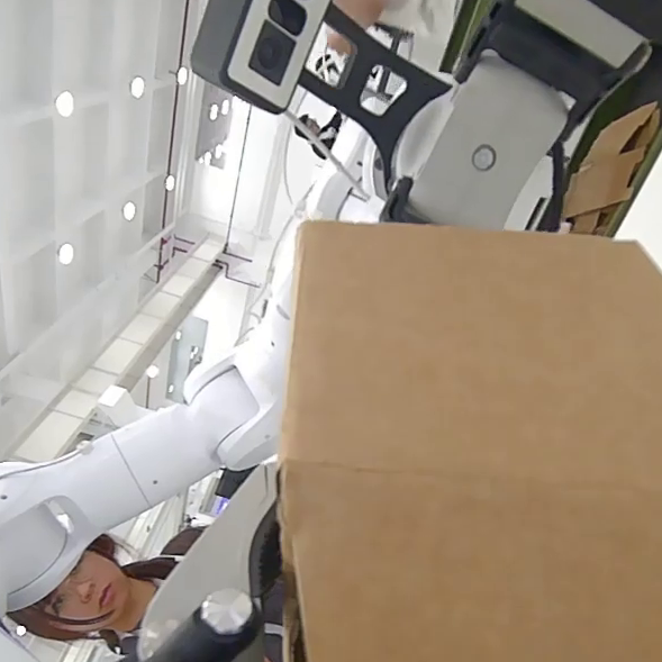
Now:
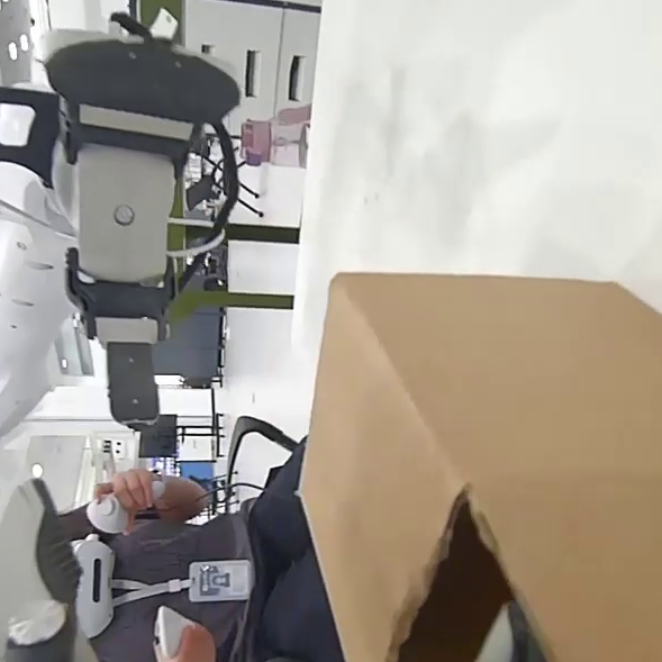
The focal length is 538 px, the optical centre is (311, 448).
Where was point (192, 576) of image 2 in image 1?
hidden
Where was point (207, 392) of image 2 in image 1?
hidden
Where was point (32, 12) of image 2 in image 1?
hidden
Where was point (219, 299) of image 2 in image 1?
hidden
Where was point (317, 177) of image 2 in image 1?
hidden
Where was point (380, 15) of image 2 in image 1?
out of view
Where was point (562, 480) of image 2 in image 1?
moved
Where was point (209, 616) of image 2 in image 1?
out of view
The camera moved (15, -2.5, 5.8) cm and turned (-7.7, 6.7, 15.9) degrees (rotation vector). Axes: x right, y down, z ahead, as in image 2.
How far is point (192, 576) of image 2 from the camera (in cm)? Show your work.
Same point in image 1: hidden, so can't triangulate
Depth by eye ≈ 88.7 cm
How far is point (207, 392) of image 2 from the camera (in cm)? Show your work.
Same point in image 1: hidden, so can't triangulate
Depth by eye ≈ 586.2 cm
